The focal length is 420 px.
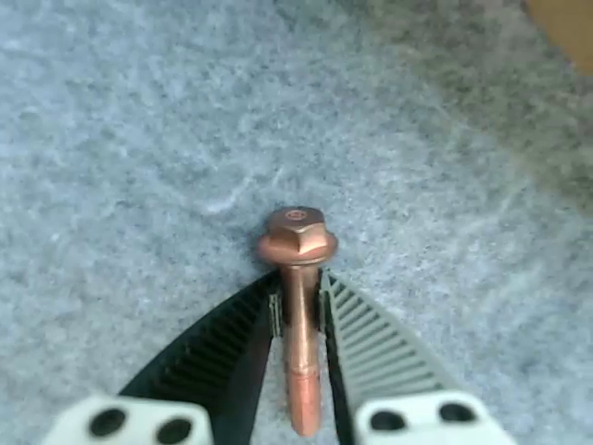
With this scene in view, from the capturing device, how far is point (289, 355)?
12.0cm

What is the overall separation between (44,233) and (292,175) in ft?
0.216

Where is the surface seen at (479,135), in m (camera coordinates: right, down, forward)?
(0.047, -0.022, 0.109)

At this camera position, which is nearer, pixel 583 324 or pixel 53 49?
pixel 53 49

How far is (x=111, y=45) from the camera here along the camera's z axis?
0.095m

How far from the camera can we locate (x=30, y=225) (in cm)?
10.8

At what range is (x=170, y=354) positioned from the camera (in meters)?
0.093

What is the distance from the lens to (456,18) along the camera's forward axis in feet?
0.325

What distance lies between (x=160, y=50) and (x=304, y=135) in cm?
3.9

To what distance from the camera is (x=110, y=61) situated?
0.096m

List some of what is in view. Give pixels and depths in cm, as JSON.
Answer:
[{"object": "bolt", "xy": [298, 269], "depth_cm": 10.8}]

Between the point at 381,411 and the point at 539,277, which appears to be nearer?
the point at 381,411

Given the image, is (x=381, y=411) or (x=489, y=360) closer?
(x=381, y=411)

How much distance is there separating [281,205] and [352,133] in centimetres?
2.6

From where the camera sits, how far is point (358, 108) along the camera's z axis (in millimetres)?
104

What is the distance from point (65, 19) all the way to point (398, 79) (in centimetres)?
7.8

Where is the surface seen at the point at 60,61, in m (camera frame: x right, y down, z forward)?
(-0.054, -0.036, 0.095)

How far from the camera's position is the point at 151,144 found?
0.103m
